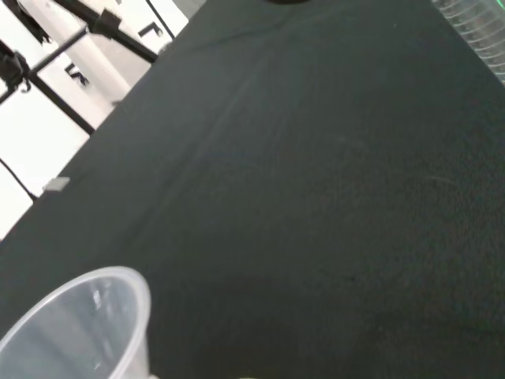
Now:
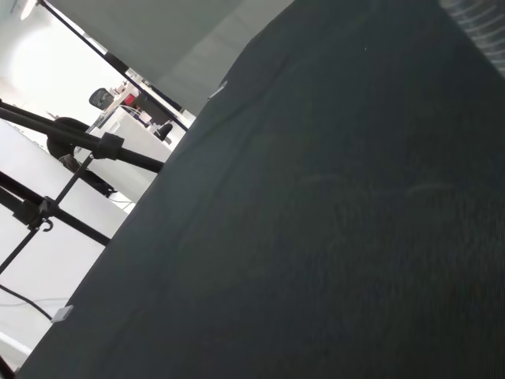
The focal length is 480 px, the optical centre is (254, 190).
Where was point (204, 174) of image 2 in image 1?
[216, 88]
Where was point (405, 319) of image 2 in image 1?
[417, 270]
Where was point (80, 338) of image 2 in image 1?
[88, 211]
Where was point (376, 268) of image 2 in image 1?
[396, 230]
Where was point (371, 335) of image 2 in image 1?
[389, 274]
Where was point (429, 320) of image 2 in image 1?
[434, 274]
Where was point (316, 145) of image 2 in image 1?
[344, 106]
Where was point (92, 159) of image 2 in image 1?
[87, 32]
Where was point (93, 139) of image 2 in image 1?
[93, 14]
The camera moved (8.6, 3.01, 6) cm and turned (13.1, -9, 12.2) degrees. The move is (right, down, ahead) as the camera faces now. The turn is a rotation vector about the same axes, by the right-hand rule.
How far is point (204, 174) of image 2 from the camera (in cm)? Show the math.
Match in image 1: (216, 88)
Lens distortion: small
Corrected for the turn = (216, 88) rotated by (-13.1, 9, -12.2) degrees = (283, 201)
Disparity in x = 283 - 204 = 79 px
Pixels from centre = 283 - 254 = 29 px
Depth = (focal length · move right - pixels from centre · move ahead) / disparity = (480 · 8.6 - 29 · 6) / 79 = (4128 - 174) / 79 = 3954 / 79 = 50.1 cm
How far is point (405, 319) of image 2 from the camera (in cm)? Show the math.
Match in image 1: (417, 270)
Lens distortion: small
Corrected for the turn = (417, 270) rotated by (-13.1, 9, -12.2) degrees = (548, 348)
Disparity in x = 548 - 405 = 143 px
Pixels from centre = 548 - 254 = 294 px
Depth = (focal length · move right - pixels from centre · move ahead) / disparity = (480 · 8.6 - 294 · 6) / 143 = (4128 - 1764) / 143 = 2364 / 143 = 16.5 cm
